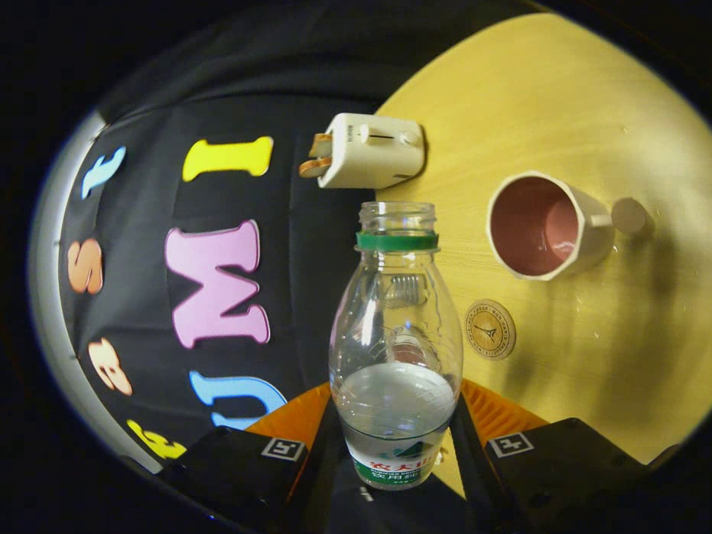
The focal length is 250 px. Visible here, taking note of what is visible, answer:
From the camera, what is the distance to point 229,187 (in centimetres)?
64.1

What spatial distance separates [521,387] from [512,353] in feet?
0.193

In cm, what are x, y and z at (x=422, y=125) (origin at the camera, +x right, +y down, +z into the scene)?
(11.8, -32.7, 41.5)

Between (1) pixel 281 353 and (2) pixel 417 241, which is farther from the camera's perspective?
(1) pixel 281 353

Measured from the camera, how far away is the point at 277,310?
0.644 metres

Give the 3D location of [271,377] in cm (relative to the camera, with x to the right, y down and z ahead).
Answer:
(-25.4, 35.2, 62.4)

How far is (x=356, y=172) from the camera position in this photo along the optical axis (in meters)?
0.394

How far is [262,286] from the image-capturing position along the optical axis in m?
0.640

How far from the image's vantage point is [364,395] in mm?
87

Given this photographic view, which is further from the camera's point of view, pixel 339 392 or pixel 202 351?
pixel 202 351

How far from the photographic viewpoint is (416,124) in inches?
14.75

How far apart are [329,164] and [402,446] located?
453 mm

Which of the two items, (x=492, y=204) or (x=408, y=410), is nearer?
(x=408, y=410)

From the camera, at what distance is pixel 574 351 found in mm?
168

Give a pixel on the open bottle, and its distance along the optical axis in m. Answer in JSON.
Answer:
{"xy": [395, 353], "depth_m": 0.085}

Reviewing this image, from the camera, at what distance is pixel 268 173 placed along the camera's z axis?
0.670 metres

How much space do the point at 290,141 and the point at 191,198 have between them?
36.6cm

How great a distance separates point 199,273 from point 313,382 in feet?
1.567
